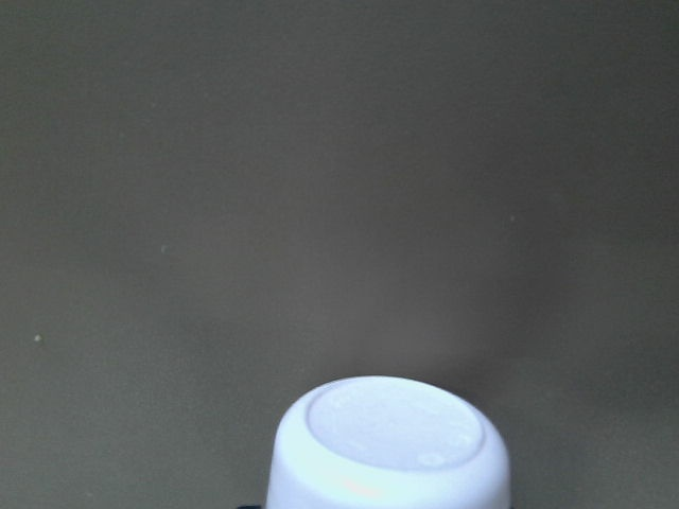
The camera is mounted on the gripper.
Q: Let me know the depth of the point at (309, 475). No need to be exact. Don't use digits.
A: one hundred four millimetres
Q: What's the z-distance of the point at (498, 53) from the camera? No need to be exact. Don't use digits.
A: one hundred sixteen millimetres
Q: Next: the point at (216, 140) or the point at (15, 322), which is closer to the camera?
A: the point at (216, 140)
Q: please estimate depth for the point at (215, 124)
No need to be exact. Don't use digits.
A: one hundred thirty-three millimetres
